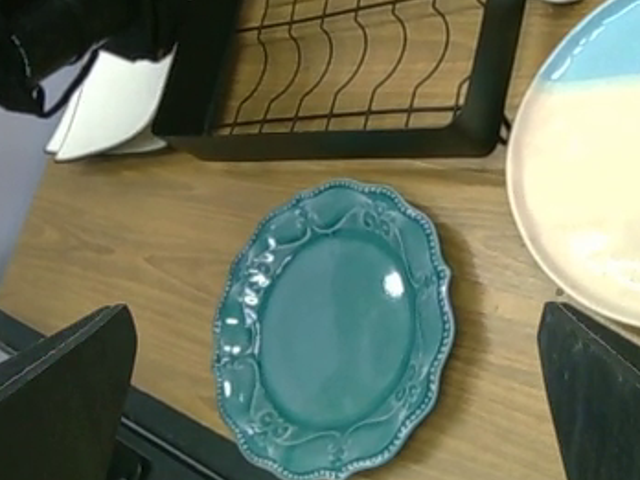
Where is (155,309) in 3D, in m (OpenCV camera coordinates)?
(-0.142, 0.060, 0.638)

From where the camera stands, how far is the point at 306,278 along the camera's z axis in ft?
1.73

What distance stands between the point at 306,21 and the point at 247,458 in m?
0.34

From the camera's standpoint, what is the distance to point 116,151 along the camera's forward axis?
702 mm

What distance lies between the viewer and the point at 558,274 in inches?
15.32

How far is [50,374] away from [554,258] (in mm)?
333

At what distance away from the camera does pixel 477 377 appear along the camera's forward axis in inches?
16.91

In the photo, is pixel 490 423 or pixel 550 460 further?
pixel 490 423

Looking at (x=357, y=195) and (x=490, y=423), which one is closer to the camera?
(x=490, y=423)

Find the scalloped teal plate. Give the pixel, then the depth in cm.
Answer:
(331, 359), 49.3 cm

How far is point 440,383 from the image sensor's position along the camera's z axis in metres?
0.44

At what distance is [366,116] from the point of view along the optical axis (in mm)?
516

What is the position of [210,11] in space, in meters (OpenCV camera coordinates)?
(-0.094, -0.196, 0.622)

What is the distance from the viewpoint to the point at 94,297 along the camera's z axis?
2.297ft

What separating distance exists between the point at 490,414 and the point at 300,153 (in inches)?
8.84

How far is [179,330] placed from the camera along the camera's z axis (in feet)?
2.00

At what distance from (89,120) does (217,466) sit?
380 mm

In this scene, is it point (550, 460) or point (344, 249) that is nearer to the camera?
point (550, 460)
